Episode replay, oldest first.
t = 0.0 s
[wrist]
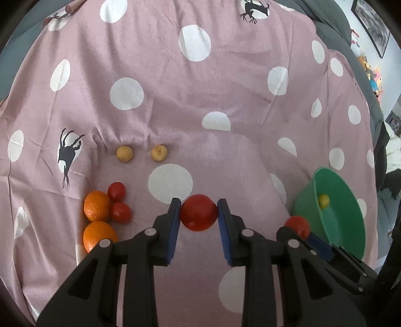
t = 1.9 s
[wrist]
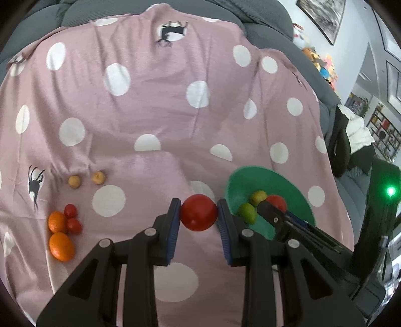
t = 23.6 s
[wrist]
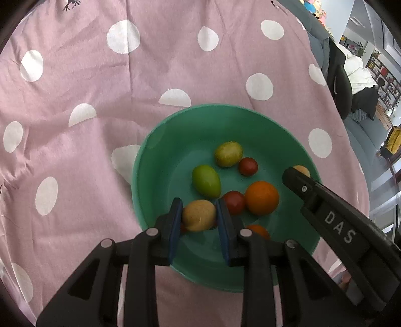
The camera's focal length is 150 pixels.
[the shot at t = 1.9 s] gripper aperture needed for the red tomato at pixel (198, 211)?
28 mm
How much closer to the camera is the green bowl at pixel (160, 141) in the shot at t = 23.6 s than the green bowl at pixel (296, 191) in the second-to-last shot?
135 mm
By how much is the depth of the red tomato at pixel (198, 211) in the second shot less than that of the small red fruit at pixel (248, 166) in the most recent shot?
104 mm
